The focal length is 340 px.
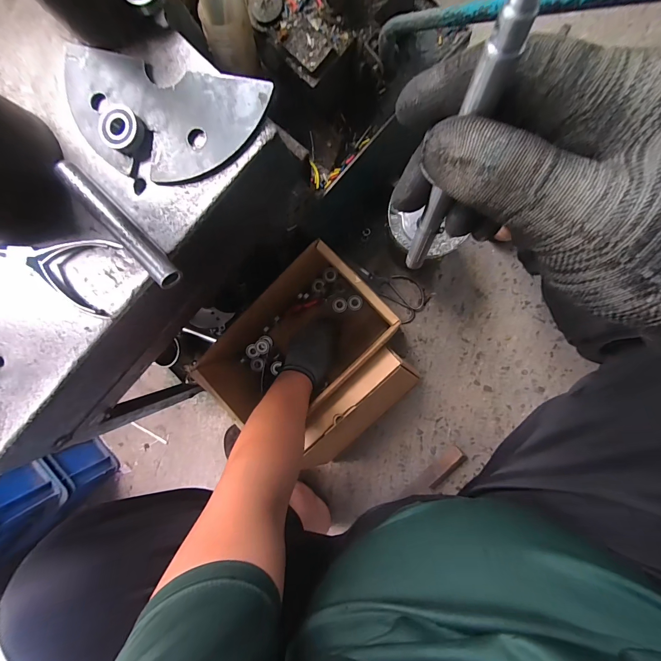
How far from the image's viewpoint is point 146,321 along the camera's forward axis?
350 mm

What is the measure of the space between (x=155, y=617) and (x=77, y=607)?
130 mm

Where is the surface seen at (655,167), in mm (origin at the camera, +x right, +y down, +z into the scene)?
(95, -47, 98)

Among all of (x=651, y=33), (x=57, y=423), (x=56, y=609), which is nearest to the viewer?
(x=56, y=609)

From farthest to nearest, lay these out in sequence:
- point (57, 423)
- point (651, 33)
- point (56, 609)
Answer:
point (651, 33), point (57, 423), point (56, 609)

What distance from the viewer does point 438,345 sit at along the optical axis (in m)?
0.703

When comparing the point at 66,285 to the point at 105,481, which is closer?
the point at 66,285

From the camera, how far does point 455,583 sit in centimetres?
25.1

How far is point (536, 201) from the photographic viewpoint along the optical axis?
10.8 cm

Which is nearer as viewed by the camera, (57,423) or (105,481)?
(57,423)

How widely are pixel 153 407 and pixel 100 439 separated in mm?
356

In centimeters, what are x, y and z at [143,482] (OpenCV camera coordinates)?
(-45.3, 36.9, 81.3)

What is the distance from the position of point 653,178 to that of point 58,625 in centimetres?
48.5

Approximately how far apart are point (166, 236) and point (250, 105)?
131 millimetres

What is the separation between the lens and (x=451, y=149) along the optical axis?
0.115 meters

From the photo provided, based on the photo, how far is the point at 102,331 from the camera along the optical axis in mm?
314

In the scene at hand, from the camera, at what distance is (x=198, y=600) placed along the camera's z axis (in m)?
0.240

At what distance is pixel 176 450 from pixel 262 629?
25.90 inches

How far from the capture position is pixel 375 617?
246 mm

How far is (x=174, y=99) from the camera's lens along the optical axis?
0.948ft

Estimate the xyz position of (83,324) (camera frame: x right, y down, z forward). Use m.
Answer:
(-0.232, -0.005, 0.316)

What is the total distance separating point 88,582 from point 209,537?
0.134m

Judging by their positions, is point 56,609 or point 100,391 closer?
point 56,609
